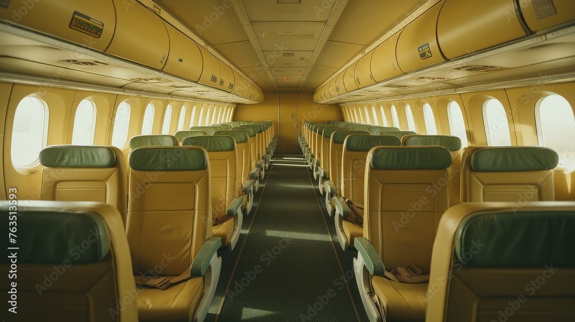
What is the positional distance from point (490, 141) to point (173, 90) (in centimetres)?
627

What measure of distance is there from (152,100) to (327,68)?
212 inches

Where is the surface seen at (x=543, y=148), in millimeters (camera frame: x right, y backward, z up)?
(2307, -2613, 117)

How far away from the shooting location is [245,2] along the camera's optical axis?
369cm

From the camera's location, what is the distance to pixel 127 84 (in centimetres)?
451

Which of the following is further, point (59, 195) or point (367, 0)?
point (367, 0)

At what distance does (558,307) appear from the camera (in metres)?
1.01

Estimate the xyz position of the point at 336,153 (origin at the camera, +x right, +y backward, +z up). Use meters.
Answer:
(0.85, -5.05, 0.14)

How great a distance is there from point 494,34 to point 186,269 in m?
3.02

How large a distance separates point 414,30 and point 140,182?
3482mm

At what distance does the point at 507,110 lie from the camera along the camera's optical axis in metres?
4.60

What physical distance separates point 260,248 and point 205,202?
2131mm

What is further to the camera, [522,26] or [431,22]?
[431,22]

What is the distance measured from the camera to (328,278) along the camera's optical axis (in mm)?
3598

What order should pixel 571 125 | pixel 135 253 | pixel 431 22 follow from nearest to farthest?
pixel 135 253, pixel 431 22, pixel 571 125

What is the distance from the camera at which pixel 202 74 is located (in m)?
5.08

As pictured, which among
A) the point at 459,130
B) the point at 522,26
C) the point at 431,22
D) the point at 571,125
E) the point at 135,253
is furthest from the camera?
the point at 459,130

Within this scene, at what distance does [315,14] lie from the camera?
13.5 ft

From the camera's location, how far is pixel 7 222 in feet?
3.08

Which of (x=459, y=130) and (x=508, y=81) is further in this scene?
(x=459, y=130)

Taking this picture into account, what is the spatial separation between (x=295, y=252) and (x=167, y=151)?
8.33 feet

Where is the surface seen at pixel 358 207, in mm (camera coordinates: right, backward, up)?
(937, -3830, -611)

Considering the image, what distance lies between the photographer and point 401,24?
15.6 ft
